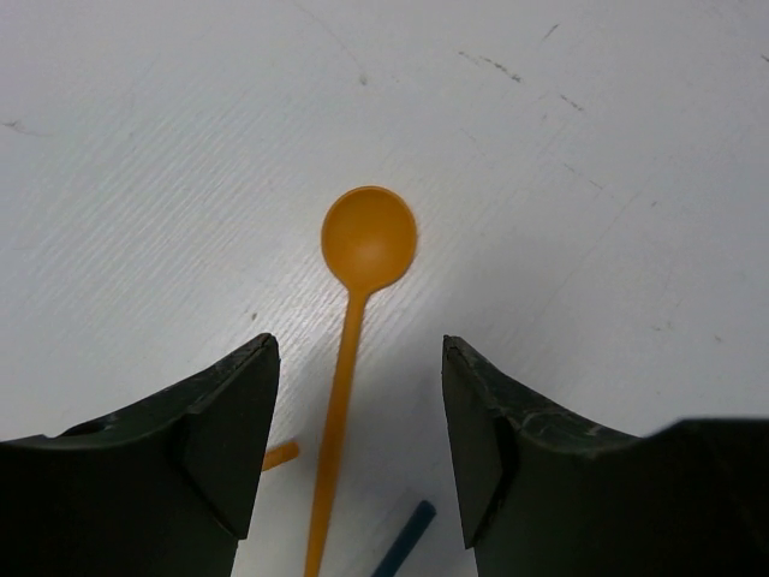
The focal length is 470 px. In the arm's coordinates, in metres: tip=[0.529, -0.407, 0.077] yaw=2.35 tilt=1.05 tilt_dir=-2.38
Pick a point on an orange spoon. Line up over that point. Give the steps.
Orange spoon: pixel (369, 227)
Going straight down, the gripper lands at: (359, 353)
Error right in the picture ≈ 0.003 m
Error up in the picture ≈ 0.054 m
Picture right, in the arm's axes = (cos(yaw), sin(yaw)) = (cos(2.35), sin(2.35)) = (-0.703, 0.711)
Picture up, in the arm's axes = (-sin(yaw), cos(yaw)) = (-0.711, -0.703)
Move = error right × picture right + error up × picture up = 0.003 × (-0.703, 0.711) + 0.054 × (-0.711, -0.703) = (-0.041, -0.036) m
Target = tip + move = (0.529, -0.407) + (-0.041, -0.036) = (0.488, -0.443) m
Distance to move = √((-0.041)² + (-0.036)²) = 0.055 m
Lined up to begin with (within 0.02 m)? 0.055 ≥ 0.02, so no
